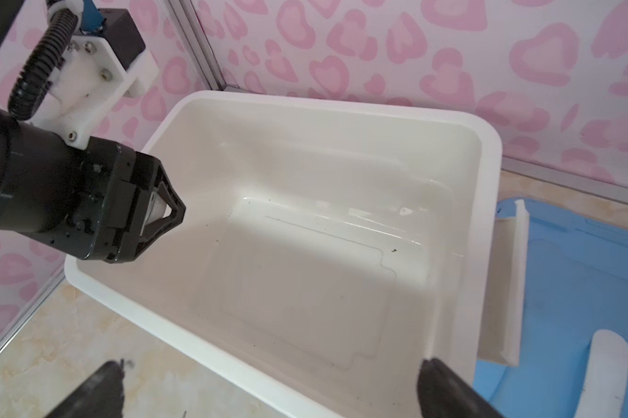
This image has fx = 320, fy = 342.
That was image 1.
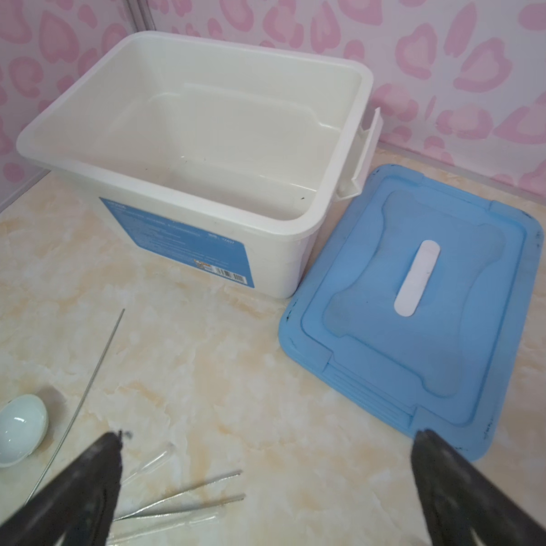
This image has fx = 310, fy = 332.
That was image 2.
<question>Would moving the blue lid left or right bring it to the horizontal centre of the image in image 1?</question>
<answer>Left</answer>
